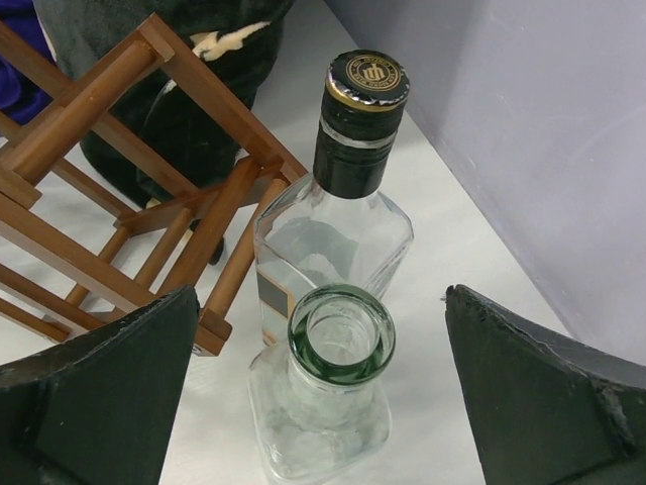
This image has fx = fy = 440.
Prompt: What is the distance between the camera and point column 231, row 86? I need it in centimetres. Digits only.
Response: 40.6

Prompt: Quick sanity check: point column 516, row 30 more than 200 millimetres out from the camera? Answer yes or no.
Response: Yes.

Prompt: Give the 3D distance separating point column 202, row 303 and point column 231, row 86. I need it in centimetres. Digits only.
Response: 20.1

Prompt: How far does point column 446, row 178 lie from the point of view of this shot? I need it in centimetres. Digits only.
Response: 50.4

